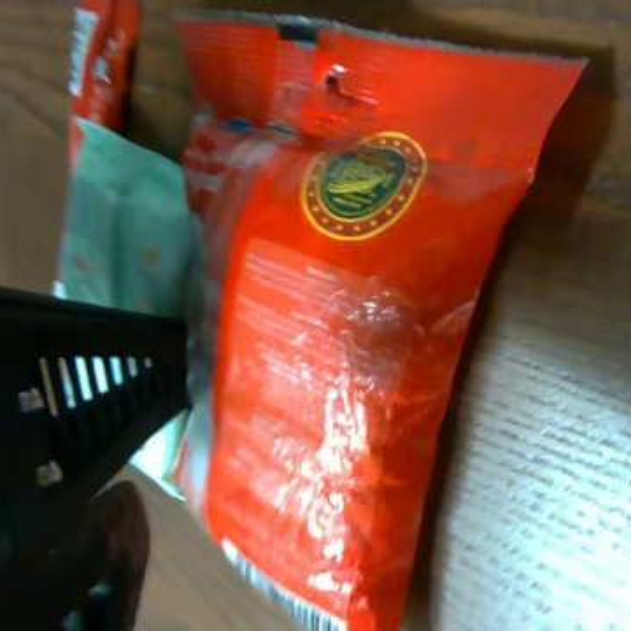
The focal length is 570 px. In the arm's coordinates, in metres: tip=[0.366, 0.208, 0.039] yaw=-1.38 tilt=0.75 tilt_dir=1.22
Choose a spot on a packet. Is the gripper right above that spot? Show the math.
Packet: at (368, 132)
Going straight down, the gripper lands at: (515, 449)
Offset right in the picture ≈ -0.029 m
Offset up in the picture ≈ 0.074 m
Picture right, in the arm's axes = (cos(yaw), sin(yaw)) = (cos(-1.38), sin(-1.38)) = (0.190, -0.982)
Picture up, in the arm's axes = (-sin(yaw), cos(yaw)) = (0.982, 0.190)
Move = offset right × picture right + offset up × picture up = -0.029 × (0.190, -0.982) + 0.074 × (0.982, 0.190) = (0.067, 0.043) m
Goal = tip + move = (0.366, 0.208) + (0.067, 0.043) = (0.433, 0.251) m
Distance to move = √(0.067² + 0.043²) = 0.080 m
Lined up (within 0.02 m)? 0.080 ≥ 0.02, so no
